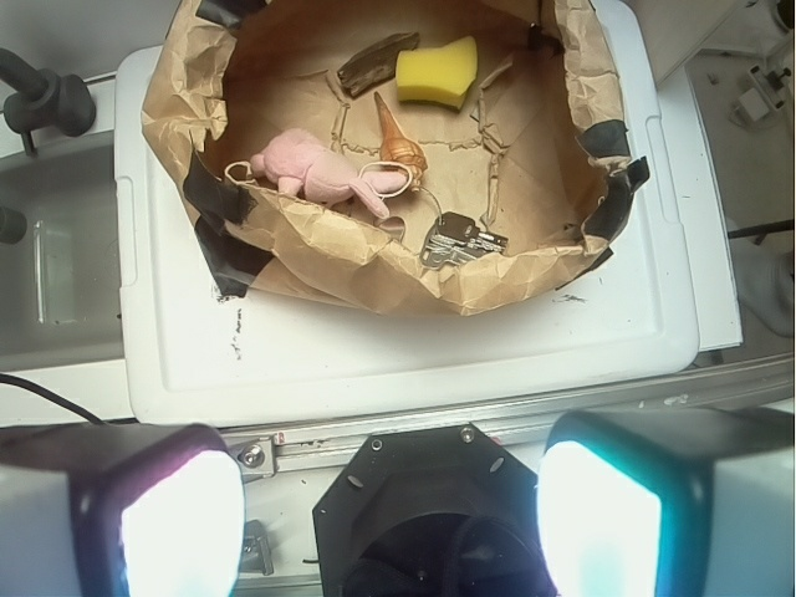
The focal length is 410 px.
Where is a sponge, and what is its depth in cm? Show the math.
Position in the image: (438, 75)
Edge pixels: (396, 72), (475, 72)
Span in the image = 475 − 396 = 79 px
True span ≈ 5.6 cm
Depth = focal length × true span ÷ span in the image = 410 × 5.6 ÷ 79 = 29.1 cm
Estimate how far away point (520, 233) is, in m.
0.29
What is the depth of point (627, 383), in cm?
28.4
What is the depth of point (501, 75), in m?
0.30
